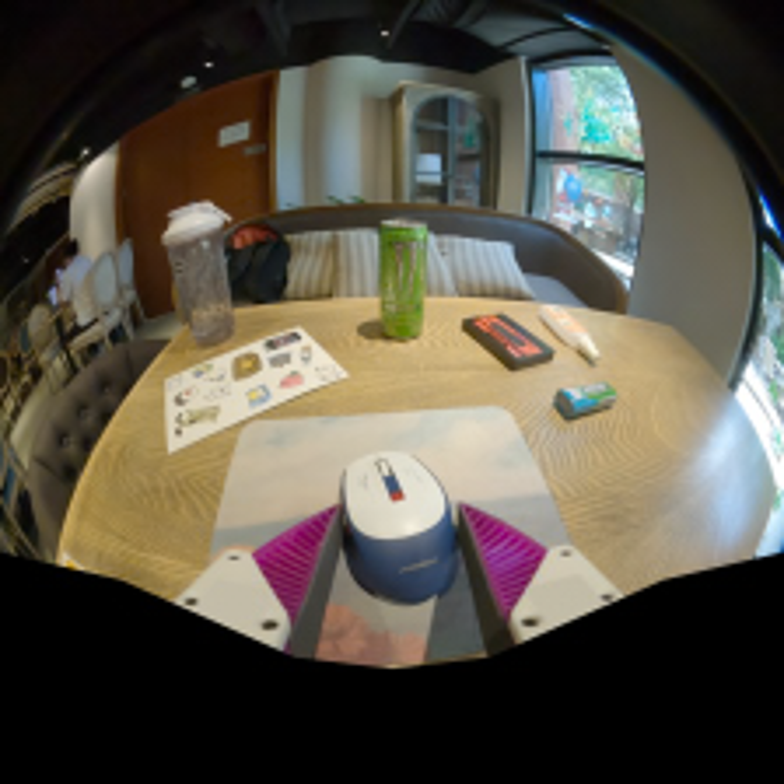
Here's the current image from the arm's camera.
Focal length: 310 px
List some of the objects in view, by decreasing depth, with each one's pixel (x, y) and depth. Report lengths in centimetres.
- striped pillow: [309, 274], 118.3 cm
- striped pillow: [481, 267], 114.2 cm
- black backpack: [257, 271], 111.7 cm
- striped pillow: [358, 274], 110.0 cm
- white tube: [554, 316], 45.4 cm
- black and red box: [509, 341], 38.9 cm
- white sticker sheet: [260, 376], 35.5 cm
- green can: [400, 246], 33.9 cm
- clear plastic bottle: [194, 239], 31.1 cm
- blue and green packet: [579, 400], 28.6 cm
- mouse pad: [281, 474], 24.2 cm

